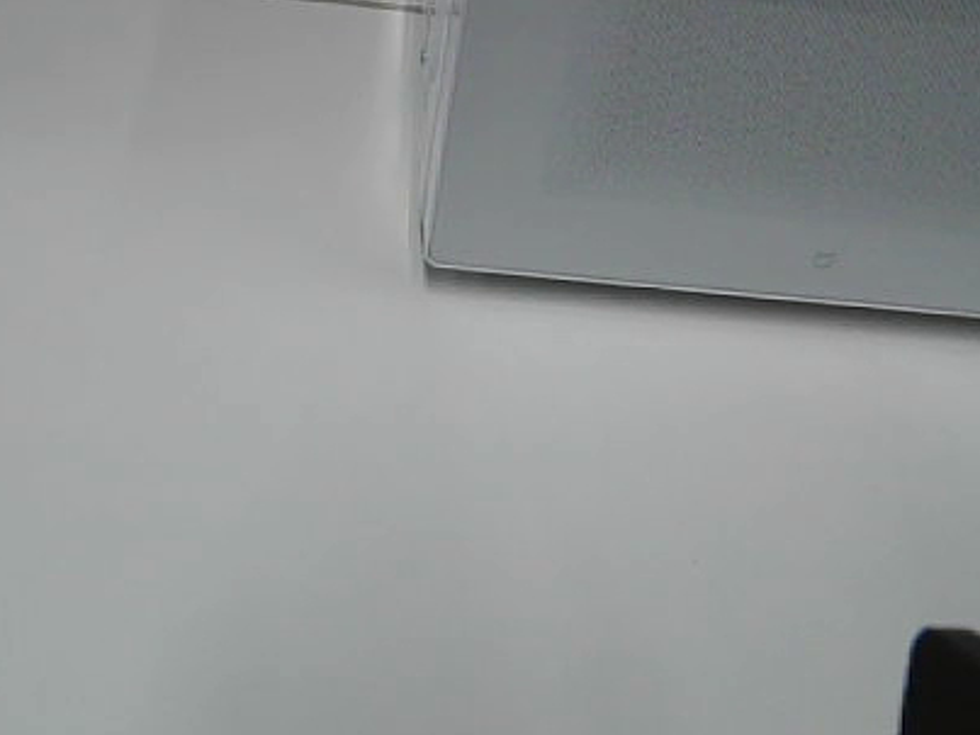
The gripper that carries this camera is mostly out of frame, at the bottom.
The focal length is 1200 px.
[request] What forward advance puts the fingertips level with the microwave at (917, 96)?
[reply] 34.3 centimeters
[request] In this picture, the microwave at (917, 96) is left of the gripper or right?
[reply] right
